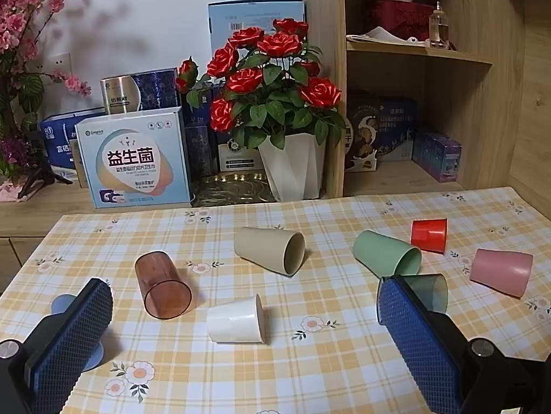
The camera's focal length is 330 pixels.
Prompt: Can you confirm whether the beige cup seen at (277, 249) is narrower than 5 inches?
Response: Yes.

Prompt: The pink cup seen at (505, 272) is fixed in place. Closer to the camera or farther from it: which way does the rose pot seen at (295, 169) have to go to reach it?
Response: closer

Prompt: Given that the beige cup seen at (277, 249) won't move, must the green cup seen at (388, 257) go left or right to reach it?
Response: left

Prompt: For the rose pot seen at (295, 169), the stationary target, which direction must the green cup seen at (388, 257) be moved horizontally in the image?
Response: left

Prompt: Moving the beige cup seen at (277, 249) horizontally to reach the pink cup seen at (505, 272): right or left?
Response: right

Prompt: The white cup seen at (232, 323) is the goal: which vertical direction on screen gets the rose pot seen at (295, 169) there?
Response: down

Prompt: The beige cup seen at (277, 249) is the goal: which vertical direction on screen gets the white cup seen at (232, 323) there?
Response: up

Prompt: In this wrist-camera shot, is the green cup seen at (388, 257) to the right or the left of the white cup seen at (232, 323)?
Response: right

